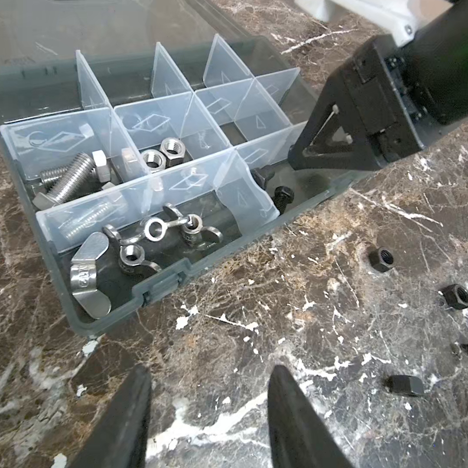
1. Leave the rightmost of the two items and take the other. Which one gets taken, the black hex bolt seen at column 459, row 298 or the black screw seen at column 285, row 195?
the black screw
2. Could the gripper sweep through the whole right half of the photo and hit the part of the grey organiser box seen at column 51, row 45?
no
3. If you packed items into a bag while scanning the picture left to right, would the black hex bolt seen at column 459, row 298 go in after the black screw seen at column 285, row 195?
yes
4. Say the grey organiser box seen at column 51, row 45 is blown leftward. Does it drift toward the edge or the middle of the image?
the edge
